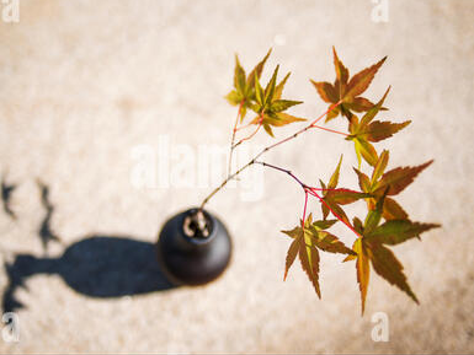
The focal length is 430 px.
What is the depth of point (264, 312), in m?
0.600
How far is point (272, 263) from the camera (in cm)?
62.2
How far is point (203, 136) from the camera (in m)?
0.678
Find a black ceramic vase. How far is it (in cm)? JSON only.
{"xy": [193, 248], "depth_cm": 45.4}
